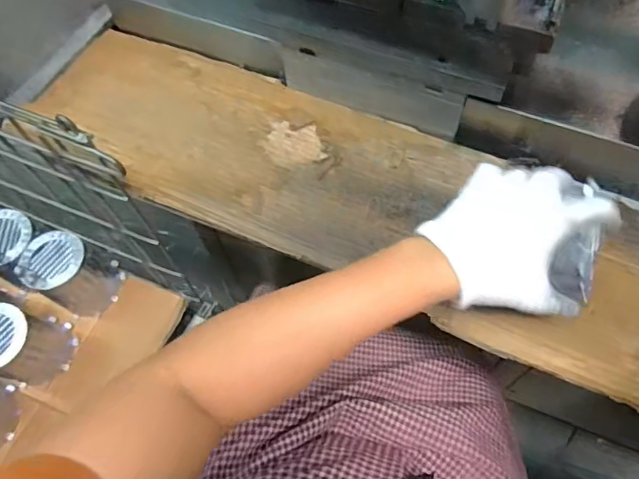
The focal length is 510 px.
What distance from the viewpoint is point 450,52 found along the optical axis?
1.730 ft

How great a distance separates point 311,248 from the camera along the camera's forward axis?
523mm

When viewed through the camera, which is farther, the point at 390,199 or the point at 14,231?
the point at 14,231

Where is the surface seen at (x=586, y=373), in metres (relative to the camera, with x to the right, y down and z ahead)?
(0.236, 0.118, 0.433)

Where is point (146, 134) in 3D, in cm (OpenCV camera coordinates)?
(-19.6, -12.0, 60.0)

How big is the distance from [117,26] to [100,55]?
0.062 metres

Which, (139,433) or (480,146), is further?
(480,146)

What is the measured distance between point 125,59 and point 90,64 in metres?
0.046

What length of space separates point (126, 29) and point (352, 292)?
0.544 metres

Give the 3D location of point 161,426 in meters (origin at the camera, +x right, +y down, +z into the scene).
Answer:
(-0.091, 0.108, 0.302)

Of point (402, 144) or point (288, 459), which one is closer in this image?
point (288, 459)

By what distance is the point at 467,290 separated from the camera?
37.8 cm

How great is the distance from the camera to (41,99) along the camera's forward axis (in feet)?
2.089

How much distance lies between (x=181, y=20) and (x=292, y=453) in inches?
22.39

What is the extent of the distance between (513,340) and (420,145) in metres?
0.238

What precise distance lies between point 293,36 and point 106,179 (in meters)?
0.253

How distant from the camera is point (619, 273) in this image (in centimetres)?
47.8

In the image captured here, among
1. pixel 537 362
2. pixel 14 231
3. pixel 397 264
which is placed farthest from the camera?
pixel 14 231

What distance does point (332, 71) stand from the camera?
57.3 cm

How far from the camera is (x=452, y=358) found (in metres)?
0.661

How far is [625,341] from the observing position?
1.470ft

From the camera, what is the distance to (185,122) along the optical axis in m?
0.608

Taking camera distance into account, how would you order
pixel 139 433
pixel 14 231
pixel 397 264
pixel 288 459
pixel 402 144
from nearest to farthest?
pixel 139 433 → pixel 397 264 → pixel 288 459 → pixel 402 144 → pixel 14 231
